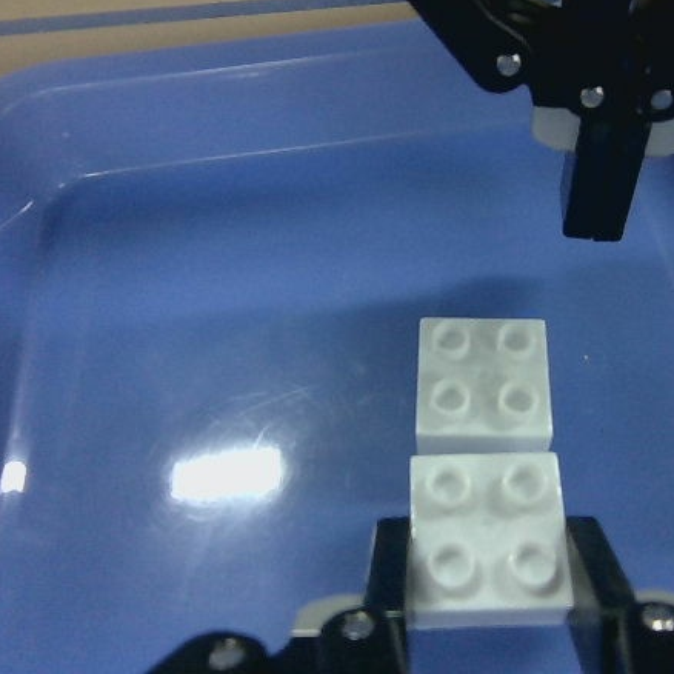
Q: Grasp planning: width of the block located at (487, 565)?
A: Approximately 3.1 cm.
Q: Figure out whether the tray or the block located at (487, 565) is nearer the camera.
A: The block.
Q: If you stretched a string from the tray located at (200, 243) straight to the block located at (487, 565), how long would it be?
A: Approximately 13.9 cm.
